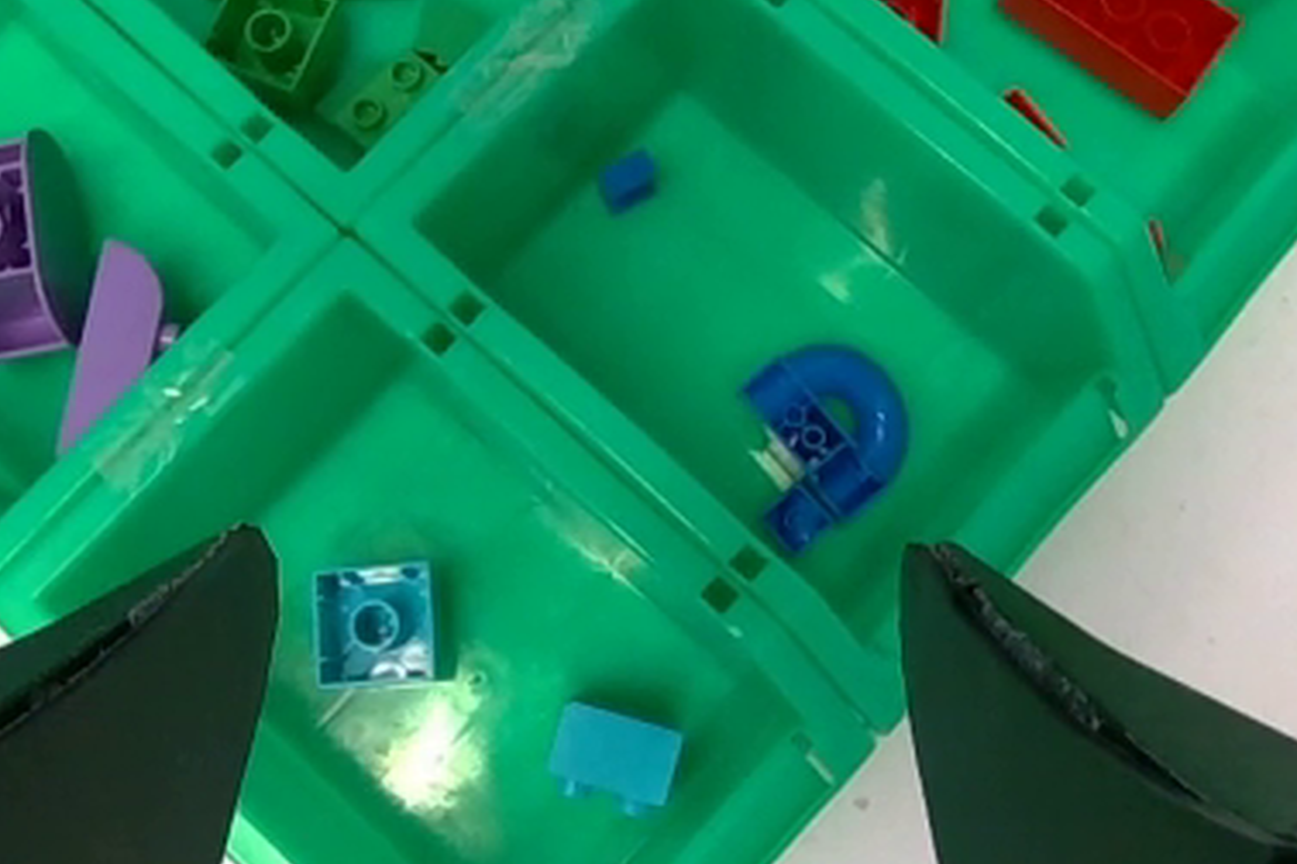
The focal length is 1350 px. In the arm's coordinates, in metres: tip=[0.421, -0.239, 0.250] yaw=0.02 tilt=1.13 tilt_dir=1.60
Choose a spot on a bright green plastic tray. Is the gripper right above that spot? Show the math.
Bright green plastic tray: at (1295, 204)
Where the gripper would land: (623, 671)
Gap right in the image ≈ 0.184 m
Gap up in the image ≈ 0.126 m
Image right, in the arm's axes = (cos(yaw), sin(yaw)) = (cos(0.02), sin(0.02)) = (1.000, 0.020)
Image up, in the arm's axes = (-sin(yaw), cos(yaw)) = (-0.020, 1.000)
Move = gap right · image right + gap up · image up = 0.184 · (1.000, 0.020) + 0.126 · (-0.020, 1.000) = (0.181, 0.130) m
New position = tip + move = (0.421, -0.239) + (0.181, 0.130) = (0.602, -0.109) m
Length of the move = √(0.181² + 0.130²) = 0.223 m
Lined up (within 0.02 m)? 0.223 ≥ 0.02, so no
